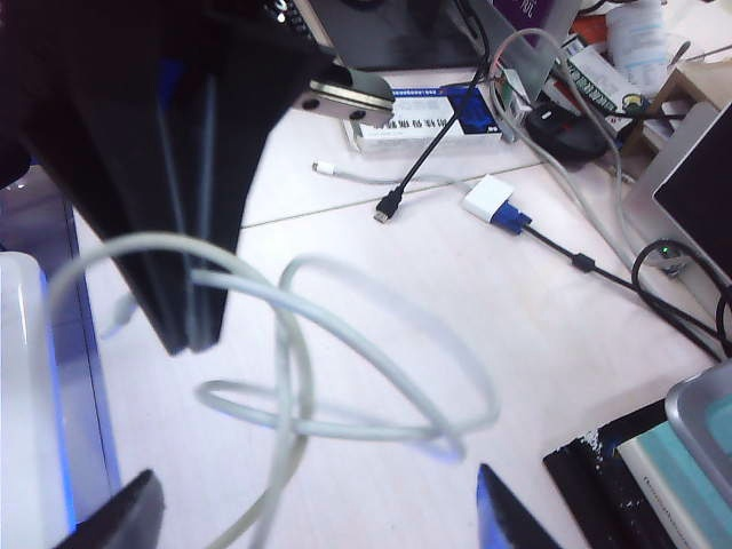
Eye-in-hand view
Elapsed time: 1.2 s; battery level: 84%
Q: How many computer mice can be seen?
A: One
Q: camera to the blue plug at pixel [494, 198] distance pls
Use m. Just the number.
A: 0.613
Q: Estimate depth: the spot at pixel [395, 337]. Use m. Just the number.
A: 0.500
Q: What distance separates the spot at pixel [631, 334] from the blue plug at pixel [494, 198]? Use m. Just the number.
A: 0.209
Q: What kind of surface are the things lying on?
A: They are on a pale, whitish tabletop with a visible seam.
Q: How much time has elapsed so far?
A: So far, 1.2 seconds have elapsed.
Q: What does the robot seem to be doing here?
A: Handling a loose white cable
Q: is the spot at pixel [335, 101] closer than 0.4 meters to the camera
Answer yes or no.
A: yes
